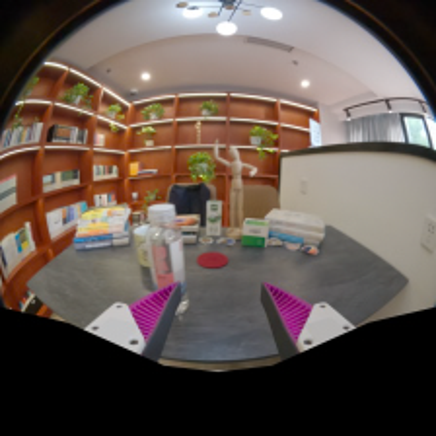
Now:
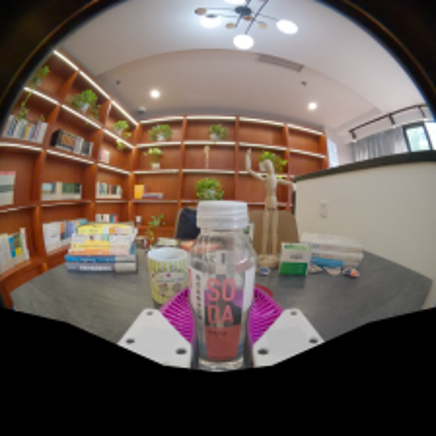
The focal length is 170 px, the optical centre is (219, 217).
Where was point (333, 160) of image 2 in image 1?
[316, 140]
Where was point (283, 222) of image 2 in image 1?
[265, 197]
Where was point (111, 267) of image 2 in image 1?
[110, 243]
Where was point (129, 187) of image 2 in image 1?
[124, 166]
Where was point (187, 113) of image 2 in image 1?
[179, 92]
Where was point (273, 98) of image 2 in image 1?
[264, 75]
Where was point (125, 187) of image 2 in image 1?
[121, 166]
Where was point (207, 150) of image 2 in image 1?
[199, 126]
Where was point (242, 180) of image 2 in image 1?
hidden
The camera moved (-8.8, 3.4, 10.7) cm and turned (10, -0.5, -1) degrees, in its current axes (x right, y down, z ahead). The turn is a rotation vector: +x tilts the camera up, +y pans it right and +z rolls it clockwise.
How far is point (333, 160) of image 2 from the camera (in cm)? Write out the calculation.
Same point in image 1: (316, 140)
Lens distortion: too large to triangulate
Depth by eye: about 89.6 cm
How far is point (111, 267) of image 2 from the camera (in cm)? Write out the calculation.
Same point in image 1: (110, 243)
Lens distortion: too large to triangulate
Depth by eye: about 37.6 cm
